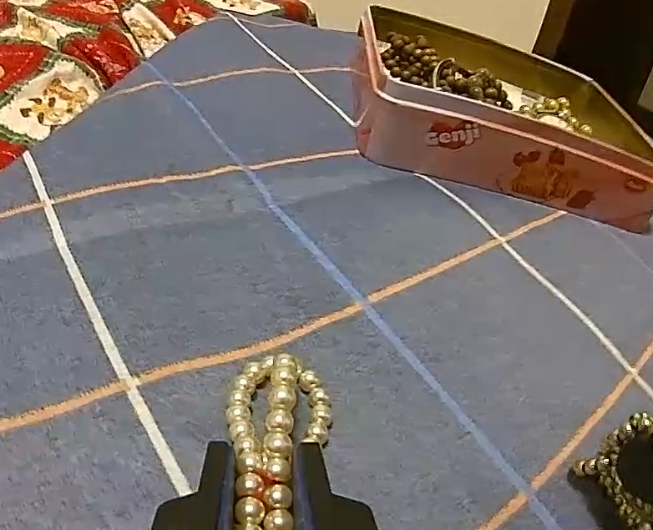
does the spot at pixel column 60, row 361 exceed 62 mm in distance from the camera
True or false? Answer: True.
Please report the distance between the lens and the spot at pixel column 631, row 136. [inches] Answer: 12.3 in.
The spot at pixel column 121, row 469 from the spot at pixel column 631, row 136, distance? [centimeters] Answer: 36.5 cm.
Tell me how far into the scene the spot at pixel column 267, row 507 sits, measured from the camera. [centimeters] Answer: 10.8 cm.
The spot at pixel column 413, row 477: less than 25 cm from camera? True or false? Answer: True.
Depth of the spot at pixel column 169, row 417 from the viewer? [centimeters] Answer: 12.8 cm.
